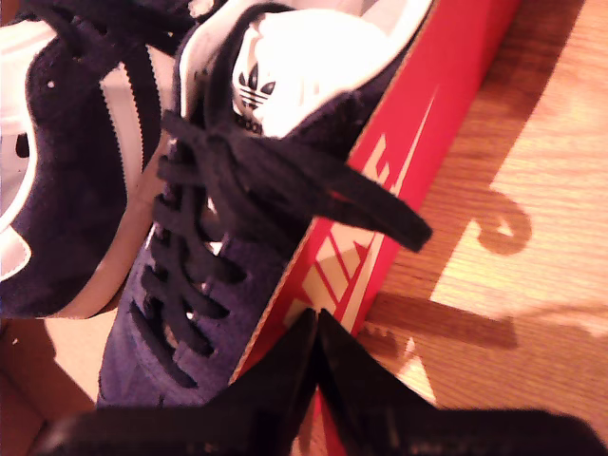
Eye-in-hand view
[INFO] point (332,223) distance to camera: 12 cm
[INFO] point (232,228) depth (from camera): 12 cm
[INFO] depth diff point (377,114) - point (241,391): 3 cm
[INFO] camera-to-point (541,187) distance: 17 cm
